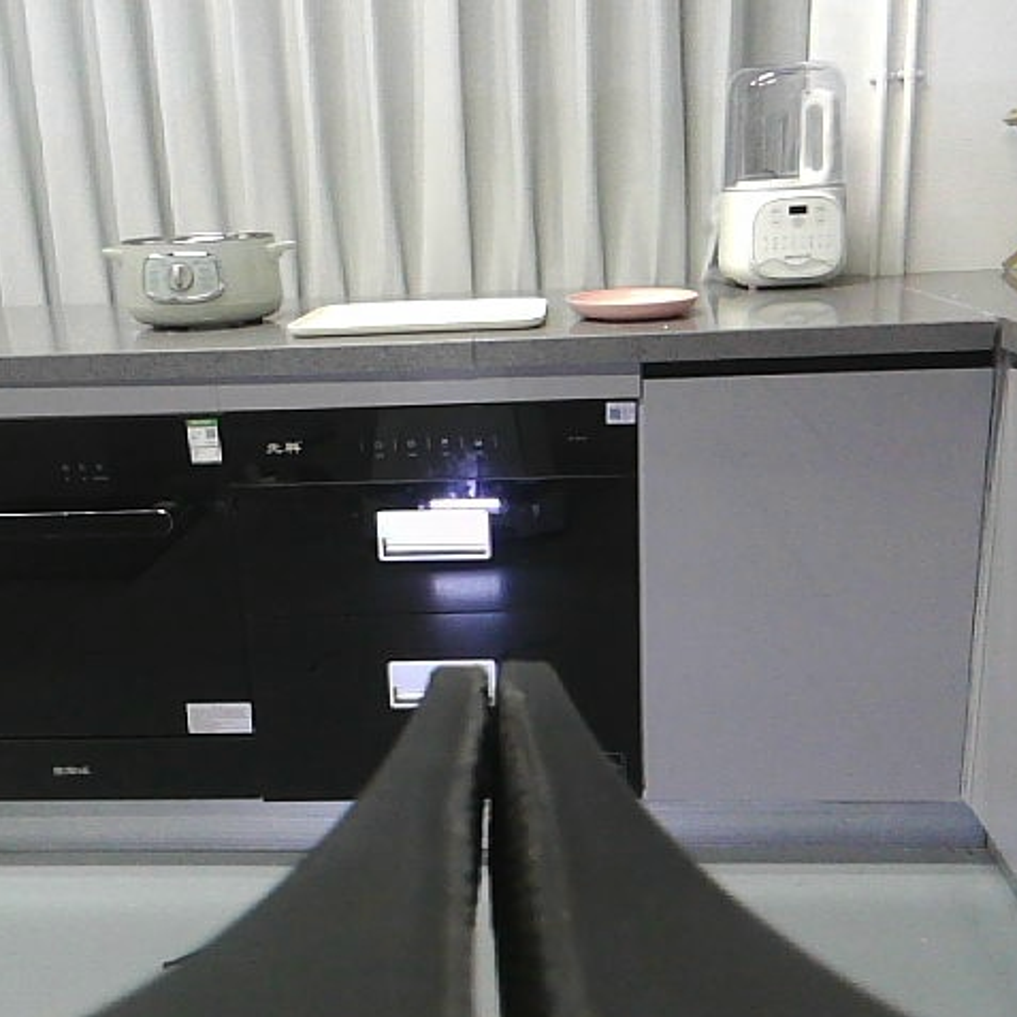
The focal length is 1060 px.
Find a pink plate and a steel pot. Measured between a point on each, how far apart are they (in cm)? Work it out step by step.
Pink plate: at (615, 303), depth ~ 152.7 cm
Steel pot: at (188, 278), depth ~ 159.1 cm
Offset in the image plane ~ 63.4 cm
Depth offset = 159.1 - 152.7 = 6.4 cm
Distance = sqrt(offset in the image plane**2 + depth offset**2) = sqrt(63.4**2 + 6.4**2) = 63.7 cm
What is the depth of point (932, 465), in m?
1.433
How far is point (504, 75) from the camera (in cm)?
192.2
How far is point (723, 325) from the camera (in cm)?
145.7
